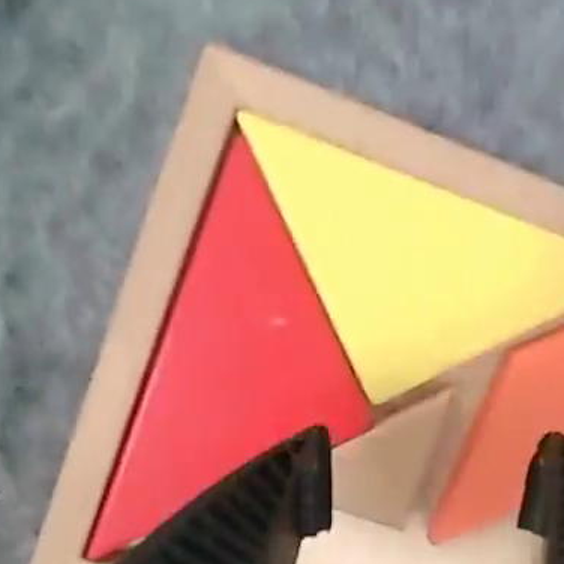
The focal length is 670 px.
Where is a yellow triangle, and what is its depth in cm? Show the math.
Location: (429, 278)
Edge pixels: (363, 387), (442, 189)
Apparent span = √((442 − 363)² + (387 − 189)²) = 213 px
Physical span ≈ 4.7 cm
Depth = focal length × physical span ÷ apparent span = 670 × 4.7 ÷ 213 = 14.8 cm
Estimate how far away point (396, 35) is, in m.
0.152
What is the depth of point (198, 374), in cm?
14.4
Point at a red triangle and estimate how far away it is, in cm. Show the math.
Location: (249, 368)
Edge pixels: (160, 345), (369, 418)
Apparent span = √((369 − 160)² + (418 − 345)²) = 221 px
Physical span ≈ 4.8 cm
Depth = focal length × physical span ÷ apparent span = 670 × 4.8 ÷ 221 = 14.6 cm
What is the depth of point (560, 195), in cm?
15.2
